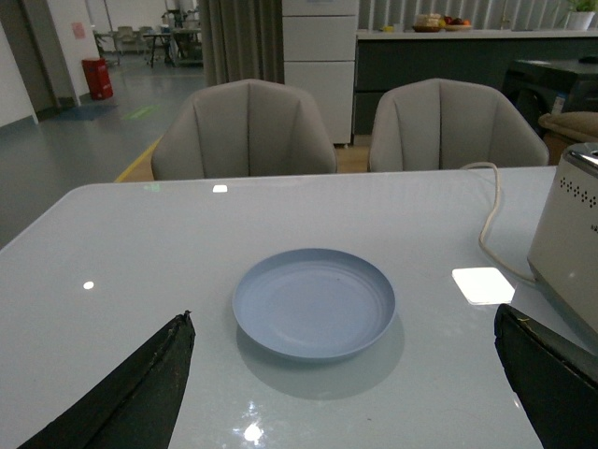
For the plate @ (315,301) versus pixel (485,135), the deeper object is pixel (485,135).
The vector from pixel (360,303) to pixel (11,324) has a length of 17.2 inches.
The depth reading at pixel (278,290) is 19.6 inches.
